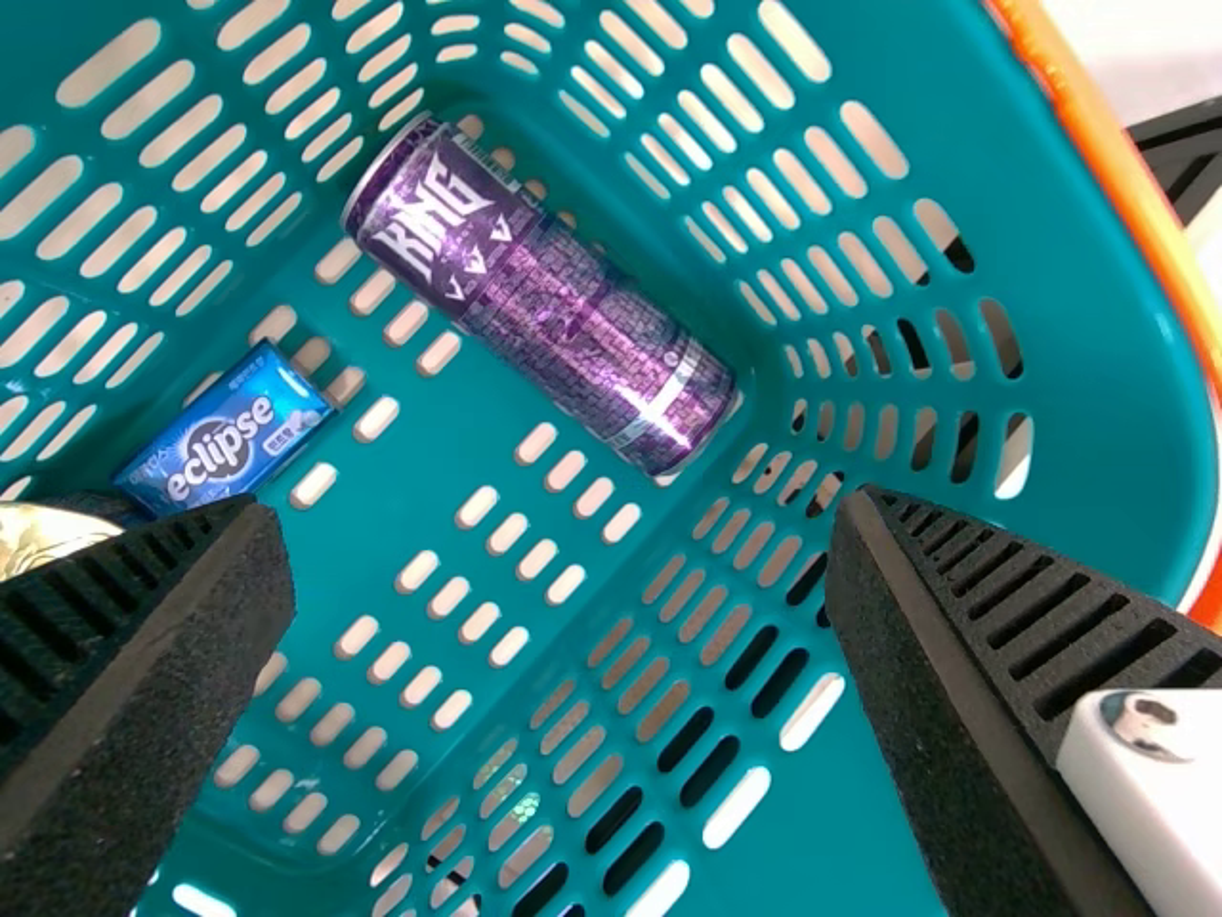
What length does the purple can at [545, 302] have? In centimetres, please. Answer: 15.2
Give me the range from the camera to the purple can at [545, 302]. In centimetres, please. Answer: 26.4
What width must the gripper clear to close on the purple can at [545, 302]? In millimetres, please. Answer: 52
